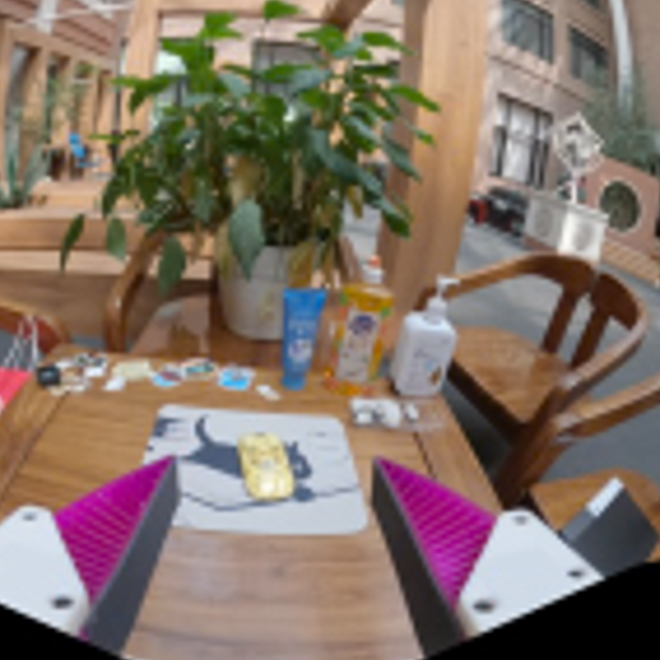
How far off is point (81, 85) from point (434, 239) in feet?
19.794

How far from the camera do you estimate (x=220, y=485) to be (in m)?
0.429

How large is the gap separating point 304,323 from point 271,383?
0.390 ft

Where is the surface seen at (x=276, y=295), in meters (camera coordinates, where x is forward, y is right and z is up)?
(1.019, -0.133, 0.088)

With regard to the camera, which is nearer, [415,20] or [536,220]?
[415,20]

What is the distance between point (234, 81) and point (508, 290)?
10.700 ft

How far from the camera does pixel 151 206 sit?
99.9cm

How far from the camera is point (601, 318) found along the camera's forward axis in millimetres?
1198

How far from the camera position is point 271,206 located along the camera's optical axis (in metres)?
1.003

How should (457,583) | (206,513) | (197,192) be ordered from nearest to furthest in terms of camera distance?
(457,583) → (206,513) → (197,192)

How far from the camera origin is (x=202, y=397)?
1.877ft

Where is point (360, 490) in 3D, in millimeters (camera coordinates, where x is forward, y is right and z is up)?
(462, 40, -192)

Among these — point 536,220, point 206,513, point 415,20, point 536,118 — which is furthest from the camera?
point 536,118

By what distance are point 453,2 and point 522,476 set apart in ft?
5.719

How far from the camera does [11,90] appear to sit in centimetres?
365.5

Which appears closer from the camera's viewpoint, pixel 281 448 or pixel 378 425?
pixel 281 448

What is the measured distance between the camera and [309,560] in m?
0.363

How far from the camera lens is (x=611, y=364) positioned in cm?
89.0

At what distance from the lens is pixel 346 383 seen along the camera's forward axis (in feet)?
2.094

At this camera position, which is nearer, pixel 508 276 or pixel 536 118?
pixel 508 276

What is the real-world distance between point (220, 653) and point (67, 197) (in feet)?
10.900

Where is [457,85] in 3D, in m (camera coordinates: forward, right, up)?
(1.405, 0.566, 0.992)

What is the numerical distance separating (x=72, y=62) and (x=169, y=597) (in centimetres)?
728.9
